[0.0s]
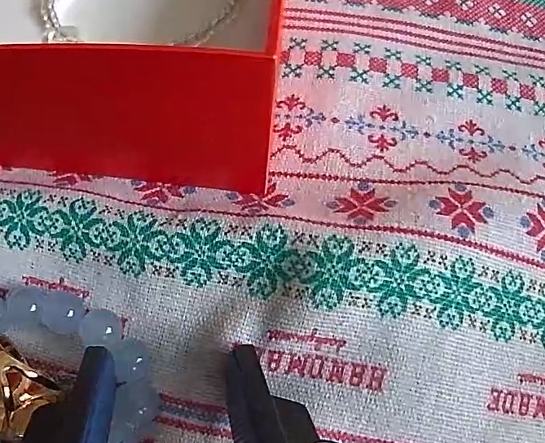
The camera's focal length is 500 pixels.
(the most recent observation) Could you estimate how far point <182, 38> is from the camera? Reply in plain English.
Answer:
The depth is 12.9 cm.
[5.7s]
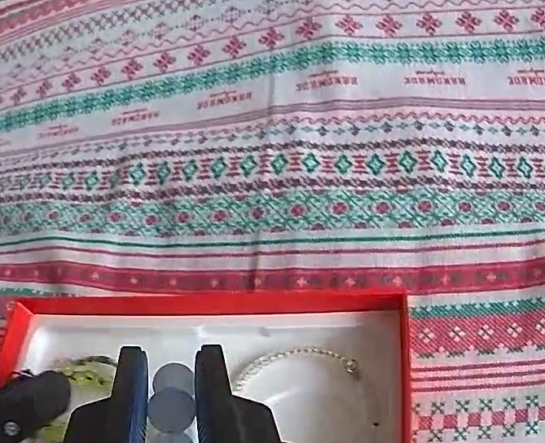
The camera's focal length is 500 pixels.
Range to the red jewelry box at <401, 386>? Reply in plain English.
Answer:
The red jewelry box at <401, 386> sits about 18.5 cm away.
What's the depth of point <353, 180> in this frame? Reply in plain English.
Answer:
Somewhere near 28.2 cm.
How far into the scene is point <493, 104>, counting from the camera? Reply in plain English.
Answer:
It's roughly 30.4 cm from the lens.
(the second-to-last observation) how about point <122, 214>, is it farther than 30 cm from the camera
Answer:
No
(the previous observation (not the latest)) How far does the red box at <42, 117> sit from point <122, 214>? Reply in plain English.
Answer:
It's about 3.6 cm.
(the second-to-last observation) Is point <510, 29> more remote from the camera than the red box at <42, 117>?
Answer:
Yes
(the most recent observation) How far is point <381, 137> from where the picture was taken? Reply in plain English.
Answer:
Approximately 30.0 cm.
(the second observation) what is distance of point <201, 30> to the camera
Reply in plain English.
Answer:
Roughly 38.6 cm from the viewpoint.
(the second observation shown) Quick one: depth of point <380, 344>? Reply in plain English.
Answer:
I'd say 19.9 cm.
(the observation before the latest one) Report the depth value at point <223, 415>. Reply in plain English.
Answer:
Estimated at 12.4 cm.
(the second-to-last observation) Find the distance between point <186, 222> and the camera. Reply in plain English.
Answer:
Around 13.9 cm.
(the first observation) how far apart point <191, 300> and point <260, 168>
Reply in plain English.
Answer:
Estimated: 4.1 cm.
